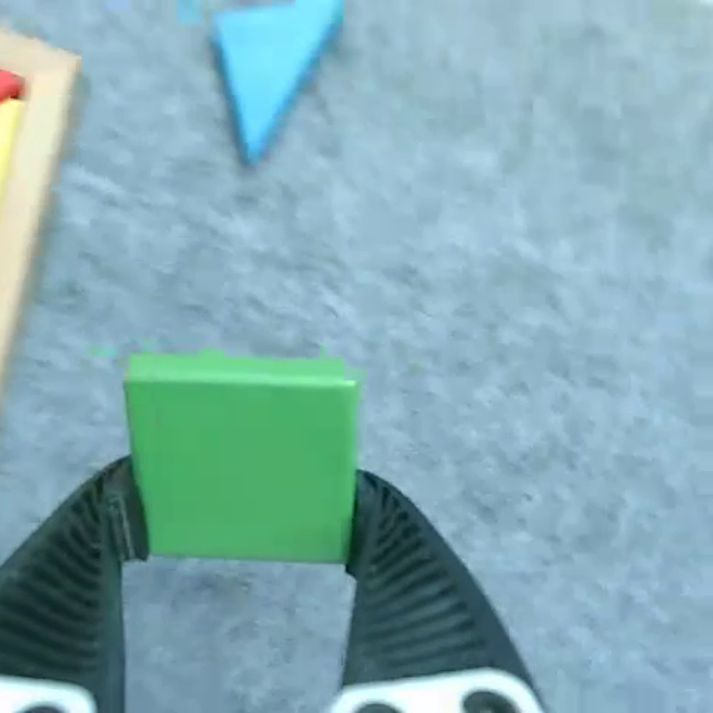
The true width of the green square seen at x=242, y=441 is 1.4 in.
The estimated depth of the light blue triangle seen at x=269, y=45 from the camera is 6.1 in.
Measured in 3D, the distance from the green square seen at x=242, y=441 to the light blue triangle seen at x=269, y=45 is 3.9 in.
